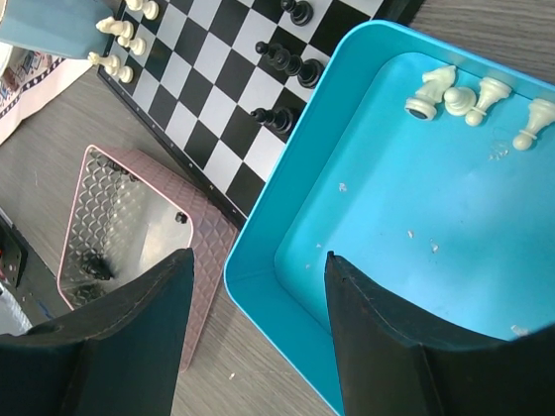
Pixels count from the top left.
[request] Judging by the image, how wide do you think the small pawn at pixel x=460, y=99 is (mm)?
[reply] 16 mm
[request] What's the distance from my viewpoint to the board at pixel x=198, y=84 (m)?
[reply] 0.325 m
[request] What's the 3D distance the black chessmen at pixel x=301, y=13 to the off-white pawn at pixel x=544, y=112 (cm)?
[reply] 15.3 cm
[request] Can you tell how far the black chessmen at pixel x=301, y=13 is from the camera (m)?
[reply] 0.252 m
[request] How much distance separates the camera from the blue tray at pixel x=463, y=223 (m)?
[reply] 0.218 m
